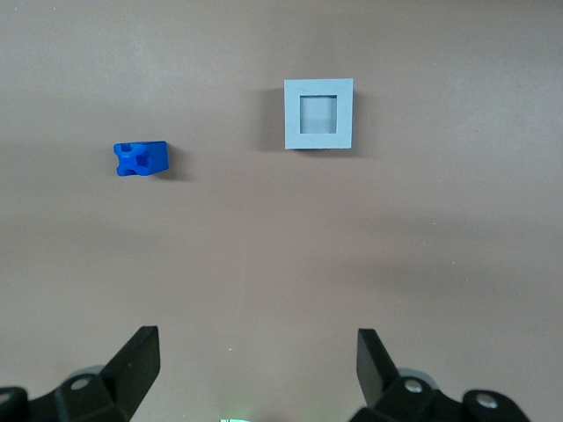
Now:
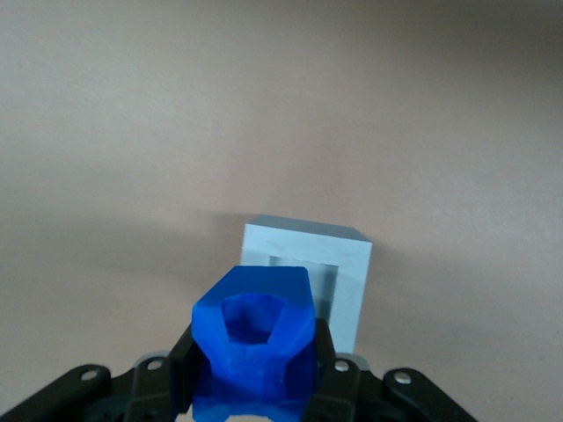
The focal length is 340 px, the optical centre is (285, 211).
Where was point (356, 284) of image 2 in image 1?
[348, 104]
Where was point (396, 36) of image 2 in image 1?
out of view
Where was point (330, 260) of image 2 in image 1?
[332, 92]
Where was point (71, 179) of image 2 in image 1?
[170, 86]
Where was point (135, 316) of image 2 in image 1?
[222, 164]
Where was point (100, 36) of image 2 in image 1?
out of view
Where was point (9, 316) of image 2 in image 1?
[149, 178]
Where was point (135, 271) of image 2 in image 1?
[218, 136]
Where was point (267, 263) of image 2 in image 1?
[299, 100]
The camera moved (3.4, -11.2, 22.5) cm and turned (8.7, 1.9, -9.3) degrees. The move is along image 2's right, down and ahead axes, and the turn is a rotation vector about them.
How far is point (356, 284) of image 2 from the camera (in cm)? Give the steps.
Match in image 1: (348, 104)
Lens distortion: small
With the camera's turn undone = (348, 104) rotated by (-8.7, -1.9, 9.3) degrees = (346, 169)
Parallax in y = 169 - 284 = -115 px
Pixels from centre = 169 - 211 = -42 px
Depth = (focal length * move down - pixels from centre * move ahead) / parallax = (340 * (-11.2) - (-42) * 22.5) / (-115) = (-3808 - (-945)) / (-115) = -2863 / (-115) = 24.9 cm
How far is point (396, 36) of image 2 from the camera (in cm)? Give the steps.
Match in image 1: out of view, so can't triangulate
Estimated depth: about 30.3 cm
